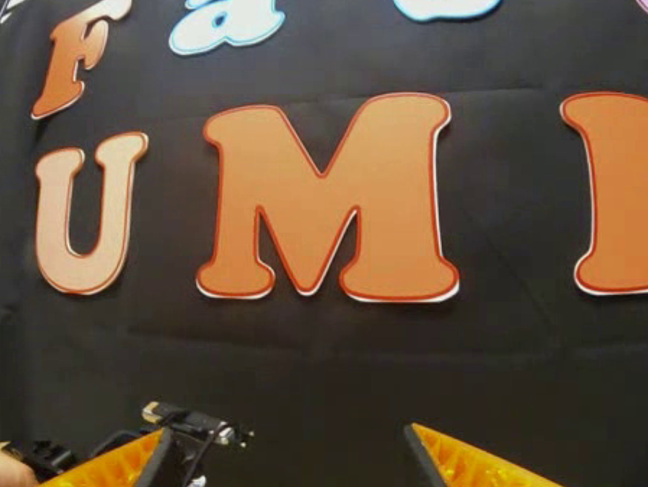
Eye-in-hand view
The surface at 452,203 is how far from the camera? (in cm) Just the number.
54.7
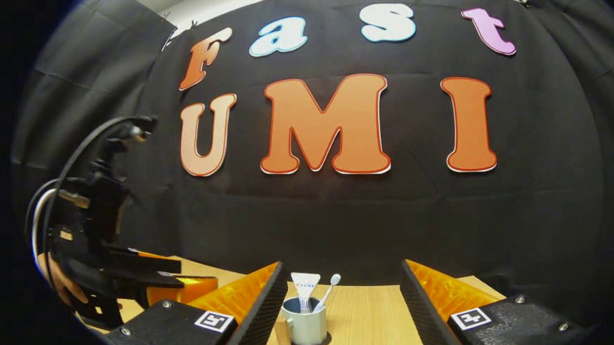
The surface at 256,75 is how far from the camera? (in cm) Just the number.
66.7
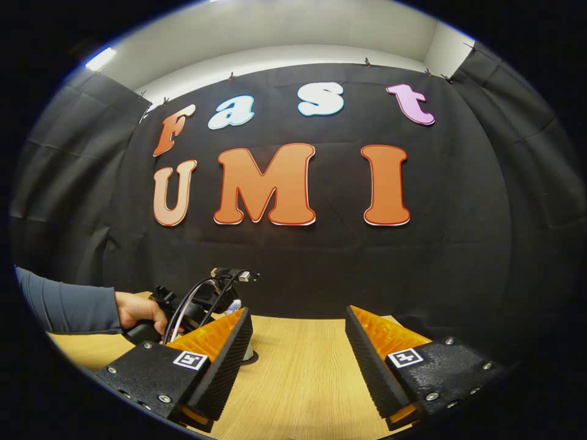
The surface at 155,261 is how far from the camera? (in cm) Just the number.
73.0
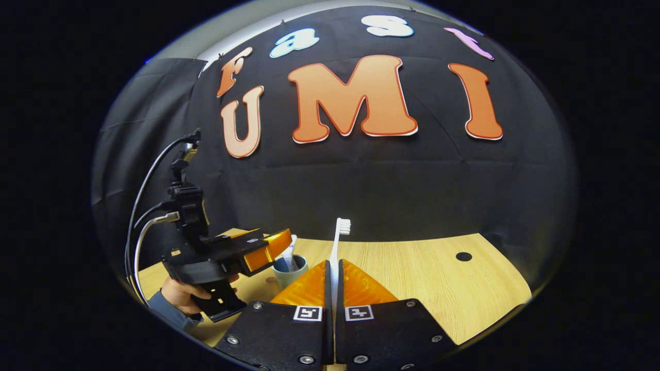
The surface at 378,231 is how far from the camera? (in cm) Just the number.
49.7
